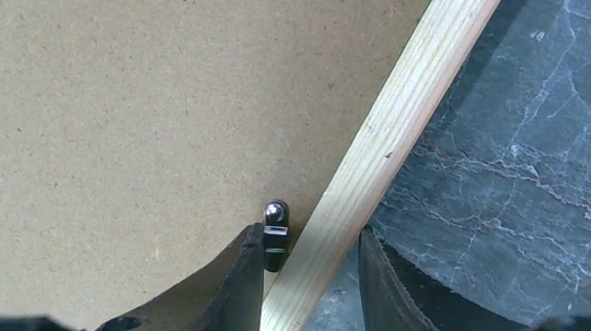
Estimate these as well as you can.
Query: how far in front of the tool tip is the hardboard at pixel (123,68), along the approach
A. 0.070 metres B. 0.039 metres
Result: B
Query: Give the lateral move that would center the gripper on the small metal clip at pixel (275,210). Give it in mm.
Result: left: 12 millimetres
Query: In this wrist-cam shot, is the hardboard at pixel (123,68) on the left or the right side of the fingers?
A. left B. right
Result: A
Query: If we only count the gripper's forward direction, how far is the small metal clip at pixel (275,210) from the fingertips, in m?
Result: 0.006 metres
